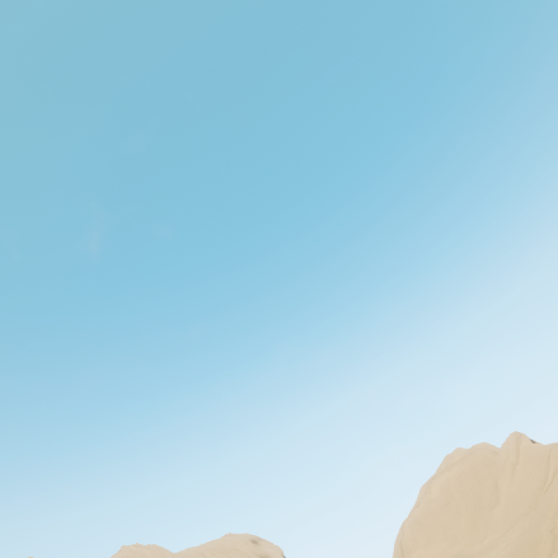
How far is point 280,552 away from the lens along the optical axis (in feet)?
247

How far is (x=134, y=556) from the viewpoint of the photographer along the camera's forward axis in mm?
75304

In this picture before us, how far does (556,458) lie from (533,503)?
2111 mm

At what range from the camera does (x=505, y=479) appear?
18365 mm

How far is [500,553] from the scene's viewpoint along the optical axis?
52.2 ft

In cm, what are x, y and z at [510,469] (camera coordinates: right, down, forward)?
(1013, 839, 1830)

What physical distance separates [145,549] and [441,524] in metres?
75.3

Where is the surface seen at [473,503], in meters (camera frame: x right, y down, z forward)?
(9.08, 10.56, 19.51)

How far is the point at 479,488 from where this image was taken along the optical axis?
64.2 feet

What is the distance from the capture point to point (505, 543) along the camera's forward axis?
1612cm

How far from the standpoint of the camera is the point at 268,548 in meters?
75.2

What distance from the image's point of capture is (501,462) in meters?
18.9

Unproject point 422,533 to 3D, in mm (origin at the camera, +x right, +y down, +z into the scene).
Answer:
(7060, 12600, 20547)

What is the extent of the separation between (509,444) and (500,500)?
2.41 metres

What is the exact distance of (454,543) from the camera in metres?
19.3

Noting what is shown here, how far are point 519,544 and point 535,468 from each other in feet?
12.2
